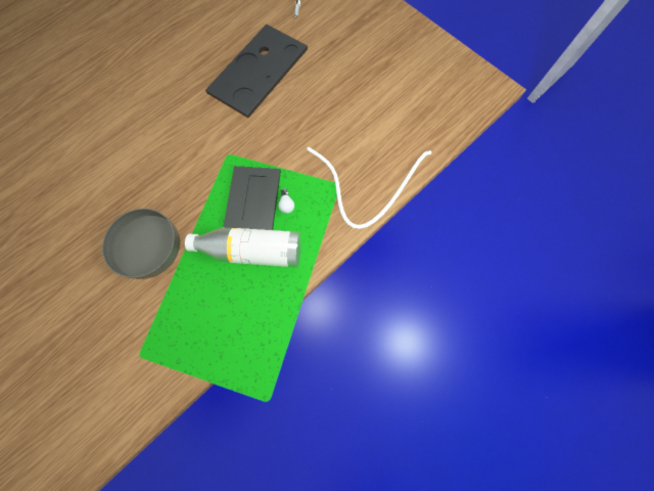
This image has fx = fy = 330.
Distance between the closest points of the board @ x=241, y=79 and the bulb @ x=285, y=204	18.7 centimetres
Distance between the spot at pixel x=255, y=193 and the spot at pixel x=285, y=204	7.2 centimetres
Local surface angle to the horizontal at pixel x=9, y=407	0 degrees
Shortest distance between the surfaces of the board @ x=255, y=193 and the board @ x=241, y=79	11.5 centimetres
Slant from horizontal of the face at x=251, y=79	0 degrees
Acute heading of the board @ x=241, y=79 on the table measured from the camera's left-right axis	56 degrees
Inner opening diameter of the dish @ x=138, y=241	12.4 centimetres
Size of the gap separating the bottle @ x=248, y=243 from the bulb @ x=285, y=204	4.3 centimetres
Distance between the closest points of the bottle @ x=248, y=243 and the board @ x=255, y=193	1.4 centimetres
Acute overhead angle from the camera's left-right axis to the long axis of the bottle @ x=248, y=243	4 degrees
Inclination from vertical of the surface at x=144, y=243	90 degrees
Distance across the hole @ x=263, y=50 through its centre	2.2 centimetres
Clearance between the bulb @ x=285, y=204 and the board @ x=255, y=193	0.8 centimetres
